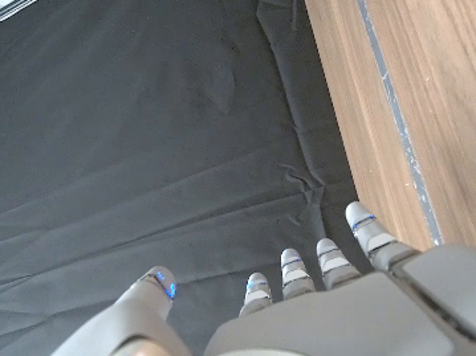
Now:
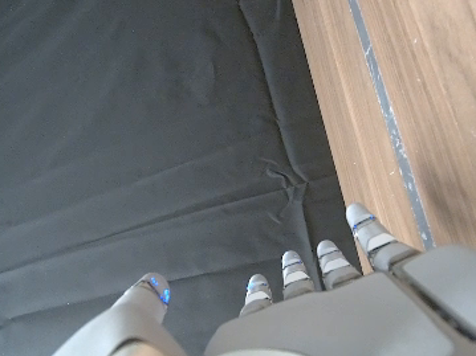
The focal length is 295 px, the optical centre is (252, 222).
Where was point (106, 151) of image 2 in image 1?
[135, 159]
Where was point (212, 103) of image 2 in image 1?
[233, 112]
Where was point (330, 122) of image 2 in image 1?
[346, 130]
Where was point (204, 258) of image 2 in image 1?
[229, 258]
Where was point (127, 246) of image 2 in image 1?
[157, 248]
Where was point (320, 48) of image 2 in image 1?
[336, 62]
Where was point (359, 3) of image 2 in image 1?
[377, 34]
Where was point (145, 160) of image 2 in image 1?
[171, 167]
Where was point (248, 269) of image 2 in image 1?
[270, 268]
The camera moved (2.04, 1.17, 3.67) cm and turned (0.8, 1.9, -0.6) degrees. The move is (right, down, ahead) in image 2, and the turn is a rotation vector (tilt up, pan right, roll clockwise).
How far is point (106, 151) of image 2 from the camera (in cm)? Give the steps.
Same point in image 1: (135, 159)
Lens distortion: small, but non-square pixels can throw off triangulation
Depth ≈ 59.1 cm
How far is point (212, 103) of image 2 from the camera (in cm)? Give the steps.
Same point in image 1: (233, 112)
Lens distortion: small, but non-square pixels can throw off triangulation
Depth ≈ 57.2 cm
